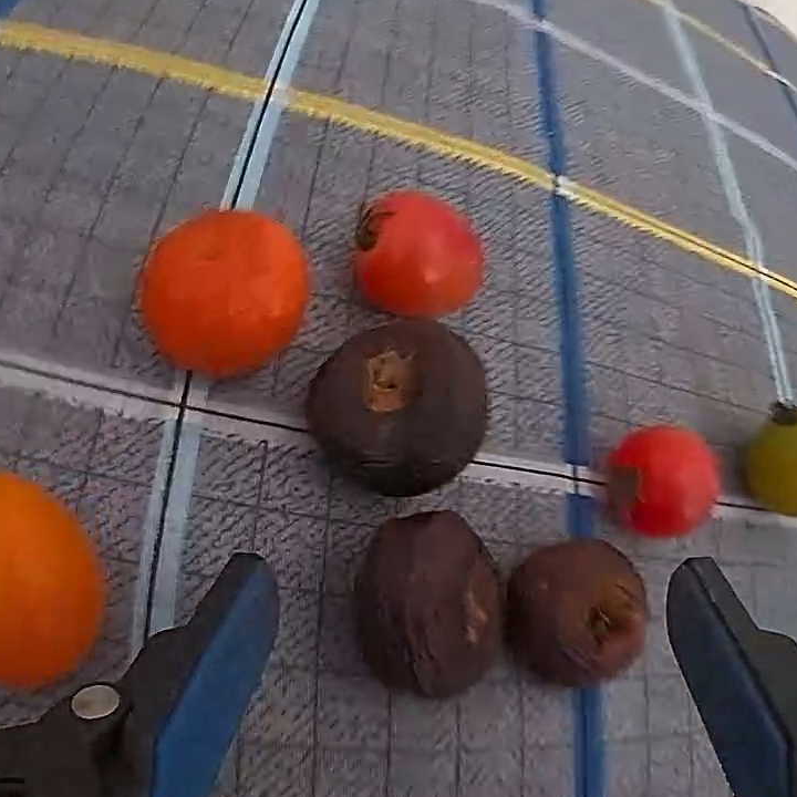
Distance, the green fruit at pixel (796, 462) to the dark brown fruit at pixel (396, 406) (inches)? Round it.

Looks like 5in.

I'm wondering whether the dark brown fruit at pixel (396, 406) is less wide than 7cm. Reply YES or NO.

YES

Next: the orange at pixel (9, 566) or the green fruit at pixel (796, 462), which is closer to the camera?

The orange is the nearer one.

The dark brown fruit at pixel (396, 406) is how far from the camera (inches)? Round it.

Roughly 6in from the viewpoint.

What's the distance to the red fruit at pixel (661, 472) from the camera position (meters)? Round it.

Roughly 0.17m from the viewpoint.

